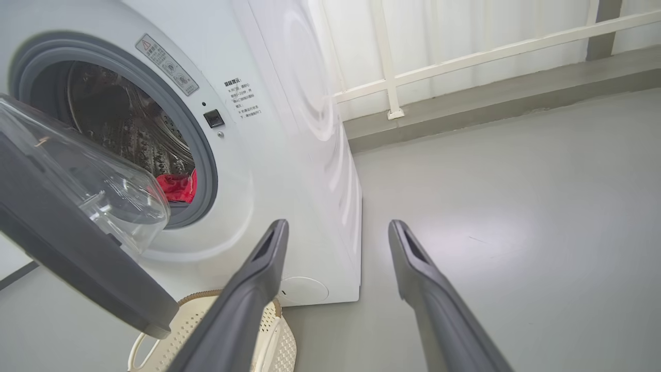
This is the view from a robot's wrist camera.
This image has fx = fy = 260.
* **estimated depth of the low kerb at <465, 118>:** 98.9 cm.
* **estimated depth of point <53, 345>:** 77.1 cm.
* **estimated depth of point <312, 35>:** 55.5 cm.
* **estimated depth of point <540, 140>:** 78.4 cm.
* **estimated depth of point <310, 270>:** 49.1 cm.
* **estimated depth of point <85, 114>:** 49.2 cm.
